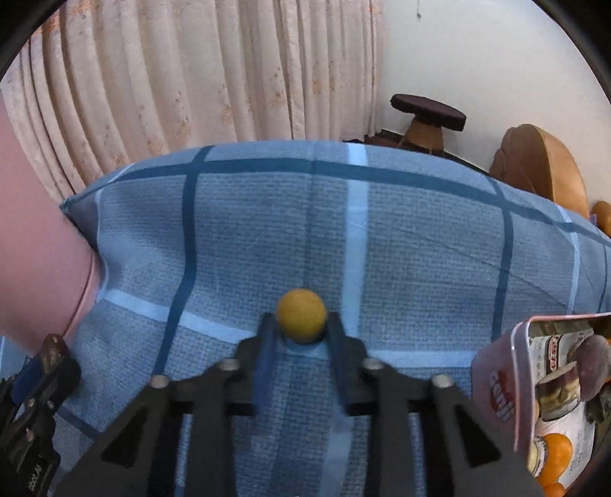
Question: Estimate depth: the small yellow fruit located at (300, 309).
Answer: 112 mm

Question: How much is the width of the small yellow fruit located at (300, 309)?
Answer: 24 mm

